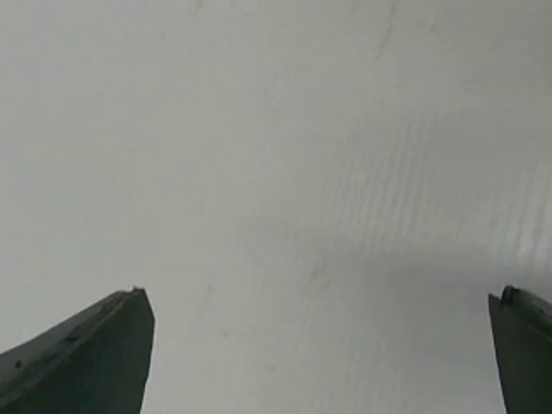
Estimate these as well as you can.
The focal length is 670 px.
Looking through the camera, the spot at pixel x=496, y=86 is about twenty-five centimetres away.
In this image, the depth of the spot at pixel x=457, y=242 is roughly twenty-five centimetres.
The estimated depth of the spot at pixel x=38, y=305 from the camera is thirty-six centimetres.
The spot at pixel x=202, y=166 is at a depth of thirty-one centimetres.
The 3D distance between the spot at pixel x=111, y=390 and the spot at pixel x=202, y=166 comes to twenty centimetres.
